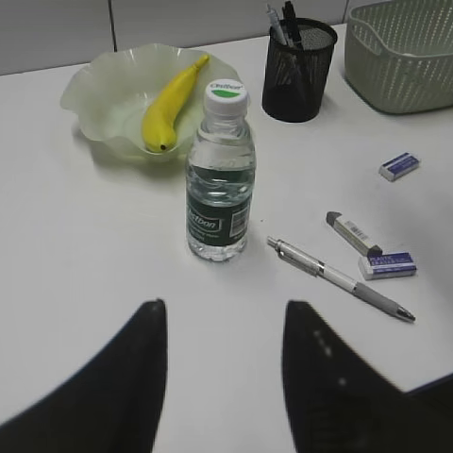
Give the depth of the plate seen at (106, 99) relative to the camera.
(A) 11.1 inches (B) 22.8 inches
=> B
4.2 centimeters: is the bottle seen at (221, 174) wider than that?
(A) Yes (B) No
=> A
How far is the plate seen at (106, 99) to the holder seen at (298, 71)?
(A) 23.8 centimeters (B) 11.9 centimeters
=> A
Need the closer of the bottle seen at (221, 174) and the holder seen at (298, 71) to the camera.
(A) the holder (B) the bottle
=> B
